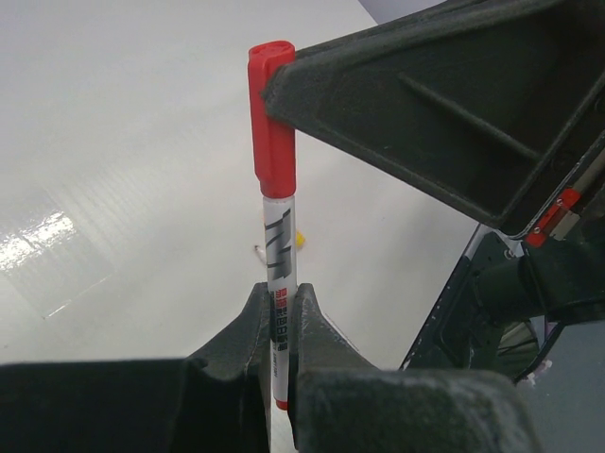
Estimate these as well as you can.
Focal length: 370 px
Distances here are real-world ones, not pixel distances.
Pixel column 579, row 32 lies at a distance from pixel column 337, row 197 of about 0.279 m.
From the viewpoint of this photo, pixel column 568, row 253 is 0.314 m away.
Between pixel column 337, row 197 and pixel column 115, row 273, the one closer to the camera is pixel column 115, row 273.
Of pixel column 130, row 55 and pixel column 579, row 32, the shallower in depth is pixel column 579, row 32.
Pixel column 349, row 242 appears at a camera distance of 0.357 m.
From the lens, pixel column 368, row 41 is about 0.091 m away.
